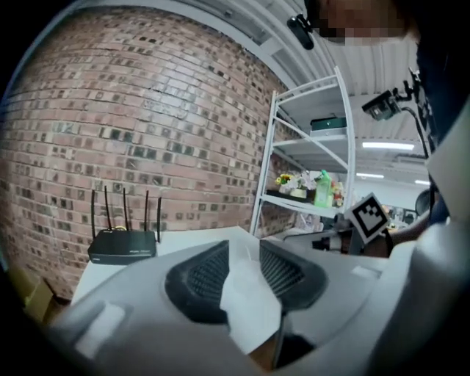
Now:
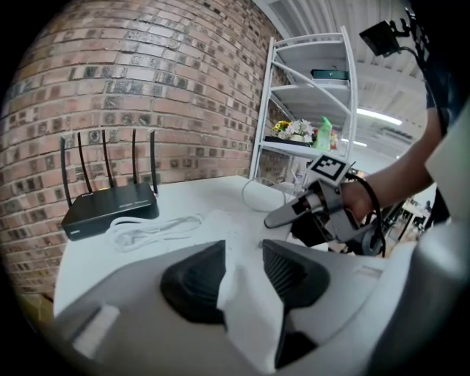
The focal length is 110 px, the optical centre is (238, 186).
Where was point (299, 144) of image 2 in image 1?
[298, 200]
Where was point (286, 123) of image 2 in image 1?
[288, 177]
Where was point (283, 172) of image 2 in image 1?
[291, 218]
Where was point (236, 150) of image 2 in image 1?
[237, 204]
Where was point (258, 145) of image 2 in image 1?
[259, 198]
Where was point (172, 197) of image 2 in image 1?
[171, 246]
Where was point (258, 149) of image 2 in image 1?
[259, 202]
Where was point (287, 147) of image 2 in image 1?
[287, 201]
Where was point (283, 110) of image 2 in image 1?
[289, 160]
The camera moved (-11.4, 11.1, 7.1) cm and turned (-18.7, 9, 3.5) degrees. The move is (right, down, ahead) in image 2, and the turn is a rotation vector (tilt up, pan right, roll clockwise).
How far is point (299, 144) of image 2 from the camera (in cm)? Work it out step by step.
In image 1: (298, 200)
Lens distortion: too large to triangulate
Depth by eye ≈ 61.2 cm
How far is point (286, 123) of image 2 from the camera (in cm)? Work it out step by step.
In image 1: (288, 177)
Lens distortion: too large to triangulate
Depth by eye ≈ 70.7 cm
